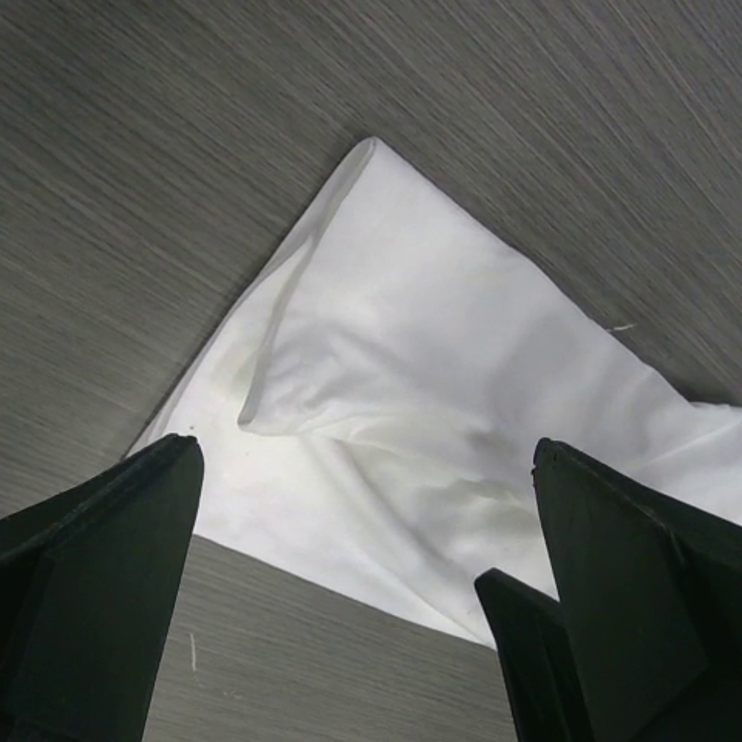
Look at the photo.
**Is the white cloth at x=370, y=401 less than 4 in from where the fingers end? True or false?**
false

